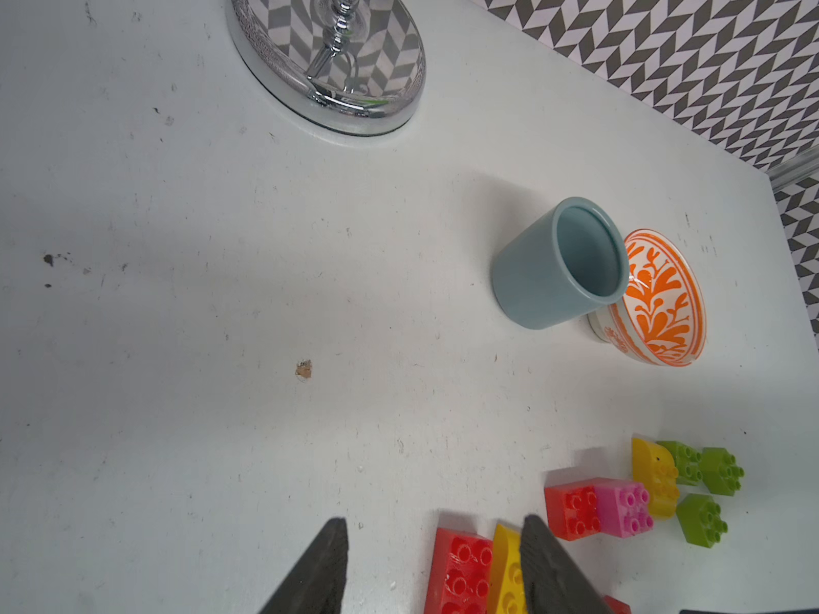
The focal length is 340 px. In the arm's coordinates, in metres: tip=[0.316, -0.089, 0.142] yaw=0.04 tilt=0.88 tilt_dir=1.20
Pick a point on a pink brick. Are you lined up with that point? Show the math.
Pink brick: pixel (624, 519)
Spot straight below the gripper: (326, 484)
Gap right in the picture ≈ 0.208 m
Gap up in the picture ≈ -0.025 m
Picture right, in the arm's axes = (cos(yaw), sin(yaw)) = (cos(0.04), sin(0.04)) = (0.999, 0.040)
Picture up, in the arm's axes = (-sin(yaw), cos(yaw)) = (-0.040, 0.999)
Move = gap right × picture right + gap up × picture up = 0.208 × (0.999, 0.040) + (-0.025) × (-0.040, 0.999) = (0.209, -0.017) m
New position = tip + move = (0.316, -0.089) + (0.209, -0.017) = (0.525, -0.106) m
Distance to move = √(0.209² + (-0.017)²) = 0.210 m
Lined up (within 0.02 m)? 0.210 ≥ 0.02, so no
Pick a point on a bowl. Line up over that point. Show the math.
Bowl: pixel (655, 325)
Spot straight below the gripper: (326, 484)
Gap right in the picture ≈ 0.302 m
Gap up in the picture ≈ 0.129 m
Picture right, in the arm's axes = (cos(yaw), sin(yaw)) = (cos(0.04), sin(0.04)) = (0.999, 0.040)
Picture up, in the arm's axes = (-sin(yaw), cos(yaw)) = (-0.040, 0.999)
Move = gap right × picture right + gap up × picture up = 0.302 × (0.999, 0.040) + 0.129 × (-0.040, 0.999) = (0.297, 0.141) m
New position = tip + move = (0.316, -0.089) + (0.297, 0.141) = (0.613, 0.052) m
Distance to move = √(0.297² + 0.141²) = 0.329 m
Lined up before the move (within 0.02 m)? 0.329 ≥ 0.02, so no
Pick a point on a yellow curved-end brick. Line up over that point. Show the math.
Yellow curved-end brick: pixel (655, 469)
Spot straight below the gripper: (326, 484)
Gap right in the picture ≈ 0.282 m
Gap up in the picture ≈ 0.004 m
Picture right, in the arm's axes = (cos(yaw), sin(yaw)) = (cos(0.04), sin(0.04)) = (0.999, 0.040)
Picture up, in the arm's axes = (-sin(yaw), cos(yaw)) = (-0.040, 0.999)
Move = gap right × picture right + gap up × picture up = 0.282 × (0.999, 0.040) + 0.004 × (-0.040, 0.999) = (0.282, 0.015) m
New position = tip + move = (0.316, -0.089) + (0.282, 0.015) = (0.598, -0.074) m
Distance to move = √(0.282² + 0.015²) = 0.282 m
Lined up before the move (within 0.02 m)? 0.282 ≥ 0.02, so no
